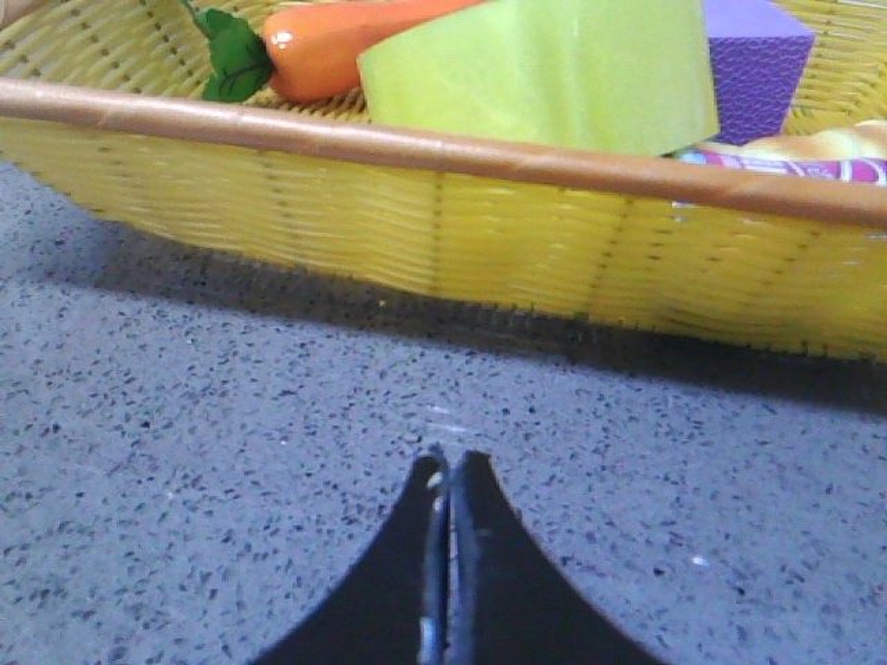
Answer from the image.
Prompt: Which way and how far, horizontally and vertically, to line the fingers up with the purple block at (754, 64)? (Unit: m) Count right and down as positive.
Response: [0.129, -0.070]

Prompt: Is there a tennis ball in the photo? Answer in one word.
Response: No

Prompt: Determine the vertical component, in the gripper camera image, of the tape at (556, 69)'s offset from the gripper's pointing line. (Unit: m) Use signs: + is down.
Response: -0.069

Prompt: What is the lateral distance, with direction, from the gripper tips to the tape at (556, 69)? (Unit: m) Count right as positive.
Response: 0.029

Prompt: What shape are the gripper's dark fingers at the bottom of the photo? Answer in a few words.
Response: Tapering to narrow tips

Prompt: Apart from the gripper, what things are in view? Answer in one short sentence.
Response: A yellow basket holds an orange carrot, a yellow-green object, a purple block and something with a pink and white pattern, on a speckled grey surface.

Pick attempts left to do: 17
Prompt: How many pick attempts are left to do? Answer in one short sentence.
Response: There are 17 pick attempts left to do.

